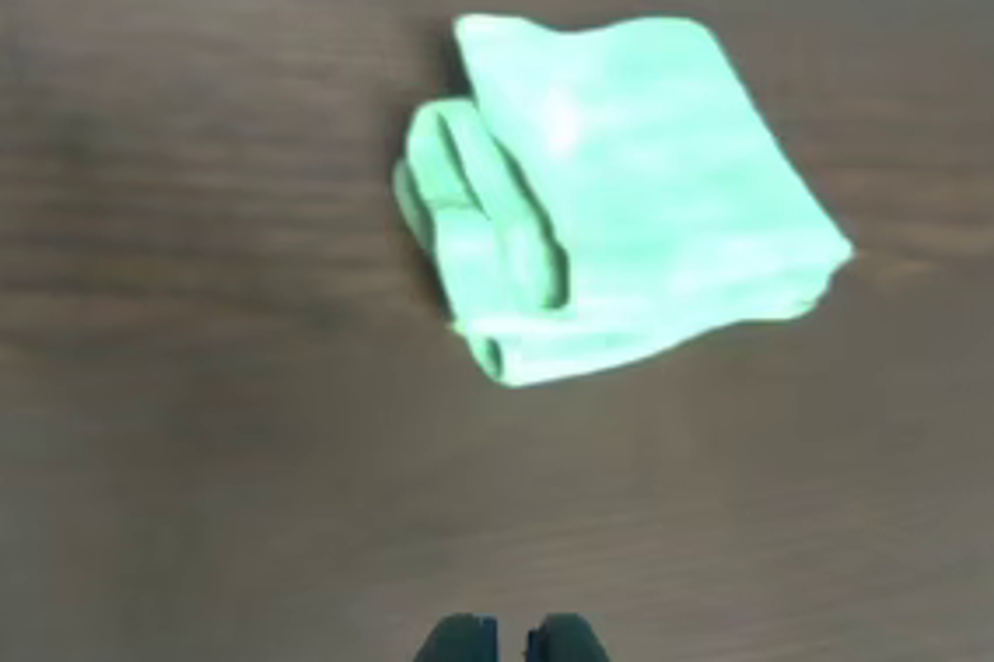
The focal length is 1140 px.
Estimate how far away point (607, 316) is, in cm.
36.5
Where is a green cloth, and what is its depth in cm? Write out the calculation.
Pixel: (621, 225)
Edges: (573, 35), (658, 349)
Size in pixels = √((658 - 573)² + (349 - 35)²) = 325 px
Actual size ≈ 11.8 cm
Depth = focal length × actual size / size in pixels = 1140 × 11.8 / 325 = 41.4 cm
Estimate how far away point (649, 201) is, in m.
0.389
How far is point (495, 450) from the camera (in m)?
0.379
